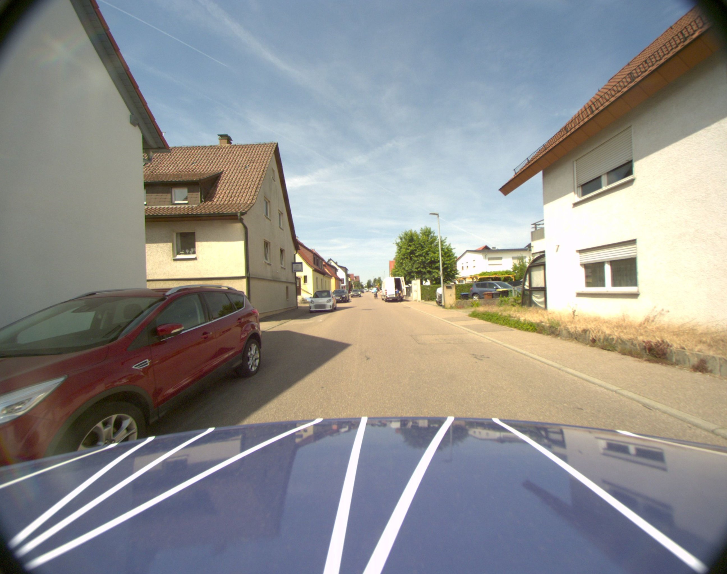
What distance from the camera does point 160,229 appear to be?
473 inches

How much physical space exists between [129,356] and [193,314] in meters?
1.06

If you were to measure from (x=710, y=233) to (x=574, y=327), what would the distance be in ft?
9.77

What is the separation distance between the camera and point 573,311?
783 centimetres

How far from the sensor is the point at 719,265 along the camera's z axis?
456 centimetres

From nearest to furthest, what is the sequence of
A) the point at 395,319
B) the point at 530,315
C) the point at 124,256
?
the point at 124,256 < the point at 530,315 < the point at 395,319

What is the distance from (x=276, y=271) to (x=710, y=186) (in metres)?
16.8

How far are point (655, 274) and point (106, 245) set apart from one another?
1217cm

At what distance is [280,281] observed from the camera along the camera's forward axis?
16999 mm

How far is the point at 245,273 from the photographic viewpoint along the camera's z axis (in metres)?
12.1

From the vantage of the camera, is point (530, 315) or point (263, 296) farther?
point (263, 296)

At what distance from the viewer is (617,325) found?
618 cm

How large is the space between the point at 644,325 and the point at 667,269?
1.29m

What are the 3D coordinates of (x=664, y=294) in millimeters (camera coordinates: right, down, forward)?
(6350, 97, 5423)

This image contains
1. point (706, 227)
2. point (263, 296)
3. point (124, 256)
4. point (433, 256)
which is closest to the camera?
point (706, 227)

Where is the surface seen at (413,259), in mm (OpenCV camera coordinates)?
(5696, -3587, 30155)

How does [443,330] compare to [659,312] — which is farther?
[443,330]

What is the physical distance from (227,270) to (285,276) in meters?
6.38

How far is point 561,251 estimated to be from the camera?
818 cm

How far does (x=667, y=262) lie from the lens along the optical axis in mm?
5344

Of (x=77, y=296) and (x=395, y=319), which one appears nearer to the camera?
(x=77, y=296)

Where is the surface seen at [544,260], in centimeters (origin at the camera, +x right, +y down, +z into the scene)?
(697, -113, 988)

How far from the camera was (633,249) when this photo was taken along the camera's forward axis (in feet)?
19.9
